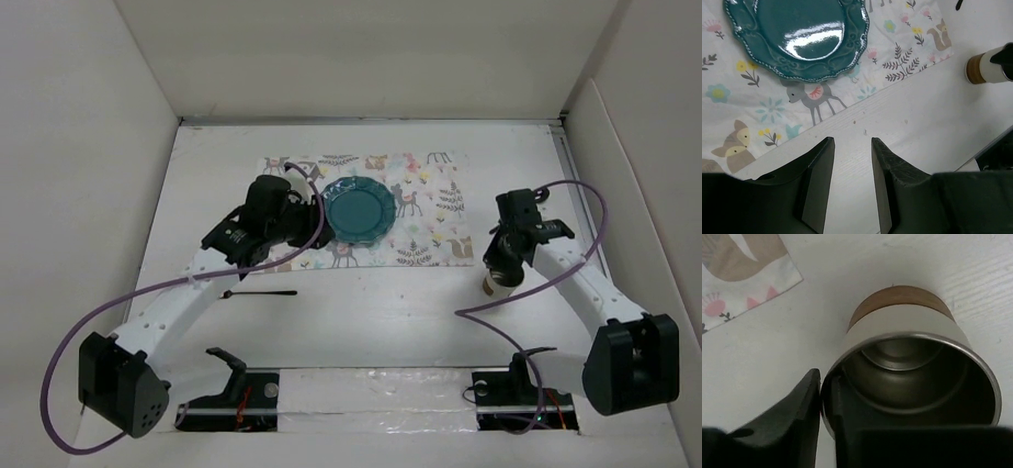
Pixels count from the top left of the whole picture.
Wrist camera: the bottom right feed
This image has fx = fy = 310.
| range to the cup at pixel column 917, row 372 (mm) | 191 |
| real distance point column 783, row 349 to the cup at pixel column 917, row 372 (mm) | 99 |
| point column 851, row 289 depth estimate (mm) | 197 |
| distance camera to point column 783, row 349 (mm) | 224 |
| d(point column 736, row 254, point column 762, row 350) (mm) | 72 |
